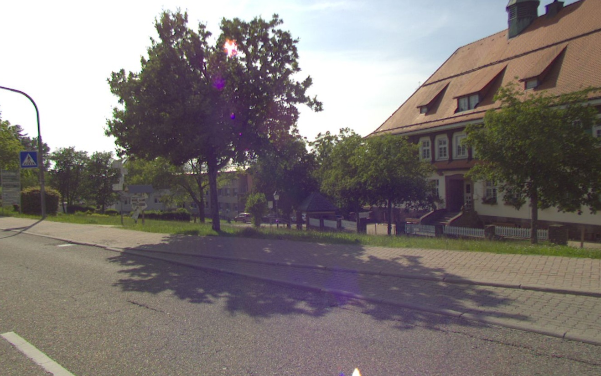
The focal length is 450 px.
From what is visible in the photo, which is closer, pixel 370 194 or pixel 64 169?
pixel 370 194

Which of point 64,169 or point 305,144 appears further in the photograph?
point 64,169

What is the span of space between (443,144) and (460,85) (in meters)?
5.85

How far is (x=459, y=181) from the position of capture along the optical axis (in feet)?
132

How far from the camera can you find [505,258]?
8.24 metres

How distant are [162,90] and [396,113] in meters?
40.2

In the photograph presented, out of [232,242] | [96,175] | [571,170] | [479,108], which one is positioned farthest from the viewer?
[96,175]

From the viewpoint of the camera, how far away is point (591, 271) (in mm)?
7092

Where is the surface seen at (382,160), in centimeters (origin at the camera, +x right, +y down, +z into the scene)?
(560, -187, 3213)

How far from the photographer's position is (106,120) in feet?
42.9

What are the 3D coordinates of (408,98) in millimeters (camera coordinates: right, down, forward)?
(11397, -9290, 49751)

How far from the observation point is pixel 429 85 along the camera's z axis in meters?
47.7

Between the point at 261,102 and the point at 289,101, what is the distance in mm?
721

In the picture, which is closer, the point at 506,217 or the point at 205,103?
the point at 205,103

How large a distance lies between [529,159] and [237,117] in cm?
1845

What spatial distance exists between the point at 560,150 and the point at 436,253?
1538 centimetres

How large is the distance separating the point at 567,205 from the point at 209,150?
2022 centimetres

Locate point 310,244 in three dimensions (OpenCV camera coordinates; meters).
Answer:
(0.22, 1.27, 10.58)

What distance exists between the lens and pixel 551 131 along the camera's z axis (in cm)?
2299

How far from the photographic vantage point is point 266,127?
1119cm

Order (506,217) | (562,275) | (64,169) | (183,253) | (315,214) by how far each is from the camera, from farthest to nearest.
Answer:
(64,169)
(315,214)
(506,217)
(183,253)
(562,275)

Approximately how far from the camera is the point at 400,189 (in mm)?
31142

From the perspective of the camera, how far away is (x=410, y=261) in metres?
8.35
